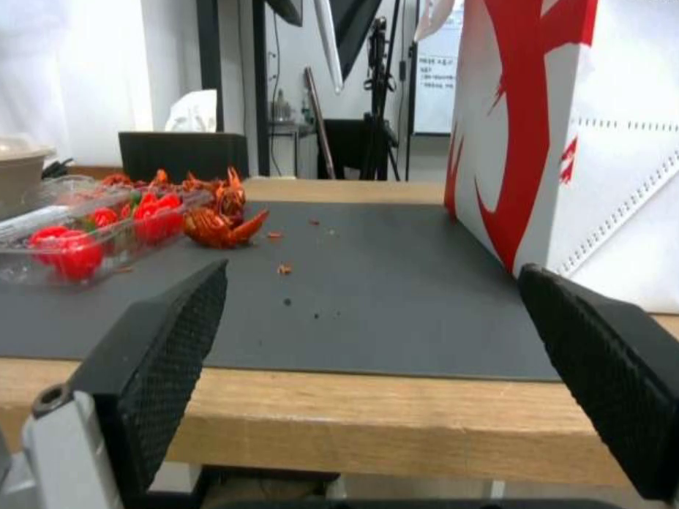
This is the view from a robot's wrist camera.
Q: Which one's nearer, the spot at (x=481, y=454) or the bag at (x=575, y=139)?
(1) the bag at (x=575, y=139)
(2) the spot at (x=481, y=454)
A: 2
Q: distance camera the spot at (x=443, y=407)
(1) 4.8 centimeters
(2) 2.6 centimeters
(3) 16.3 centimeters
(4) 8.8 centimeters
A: 3
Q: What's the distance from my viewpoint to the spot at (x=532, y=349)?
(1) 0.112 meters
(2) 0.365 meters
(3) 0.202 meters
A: 3
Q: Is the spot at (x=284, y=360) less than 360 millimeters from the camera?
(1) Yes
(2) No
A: 1
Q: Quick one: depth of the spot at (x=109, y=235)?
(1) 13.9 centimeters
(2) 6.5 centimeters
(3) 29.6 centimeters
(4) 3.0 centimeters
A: 3
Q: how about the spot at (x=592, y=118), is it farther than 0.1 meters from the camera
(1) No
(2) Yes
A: 2
